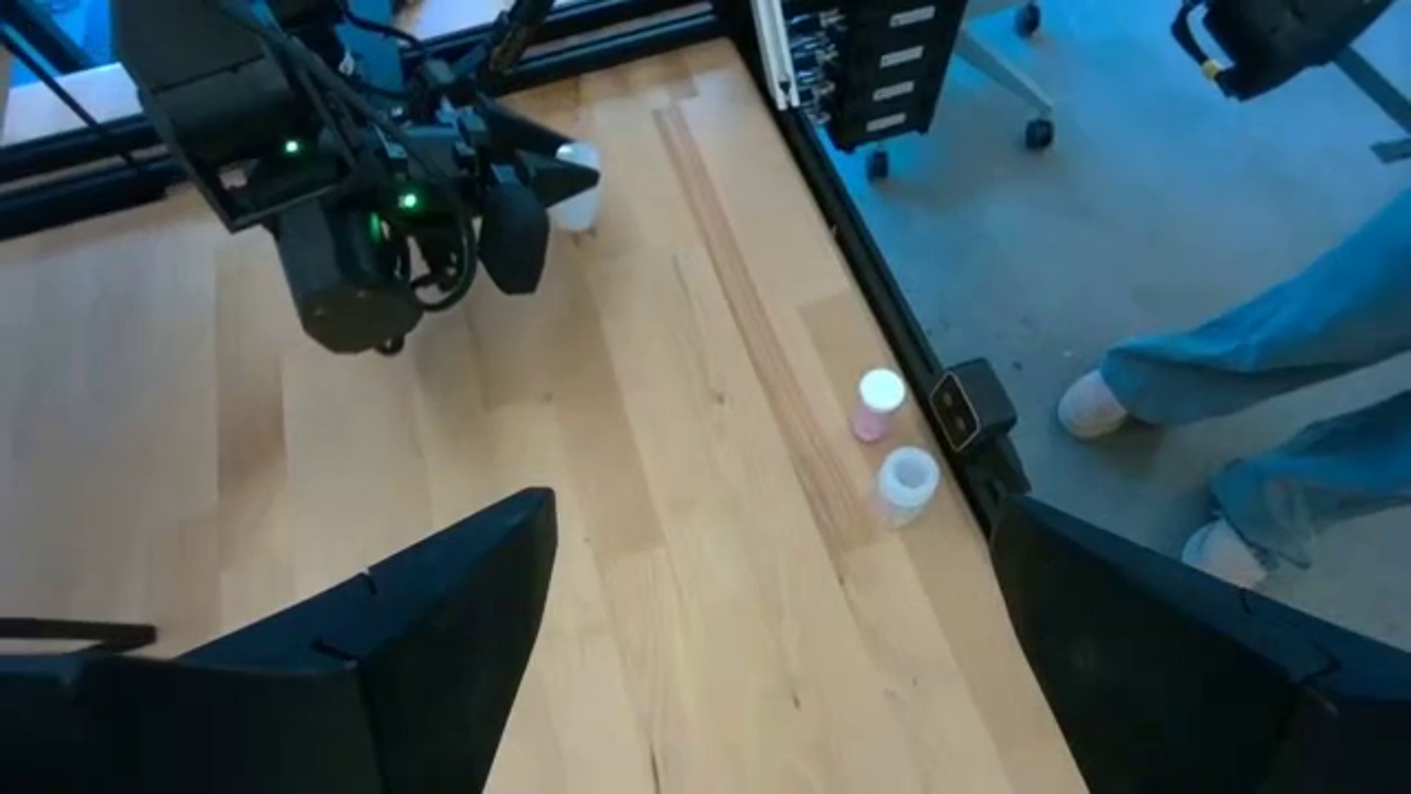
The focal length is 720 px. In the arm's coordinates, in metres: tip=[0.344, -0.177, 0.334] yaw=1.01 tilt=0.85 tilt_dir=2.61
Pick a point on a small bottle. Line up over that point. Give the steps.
Small bottle: at (878, 387)
Spot straight below the gripper: (754, 723)
Offset right in the picture ≈ 0.078 m
Offset up in the picture ≈ 0.179 m
Picture right, in the arm's axes = (cos(yaw), sin(yaw)) = (cos(1.01), sin(1.01)) = (0.532, 0.847)
Picture up, in the arm's axes = (-sin(yaw), cos(yaw)) = (-0.847, 0.532)
Move = offset right * picture right + offset up * picture up = 0.078 * (0.532, 0.847) + 0.179 * (-0.847, 0.532) = (-0.110, 0.161) m
New position = tip + move = (0.344, -0.177) + (-0.110, 0.161) = (0.234, -0.016) m
Distance to move = sqrt((-0.110)^2 + 0.161^2) = 0.195 m
Lined up before the move (within 0.02 m)? 0.195 >= 0.02, so no
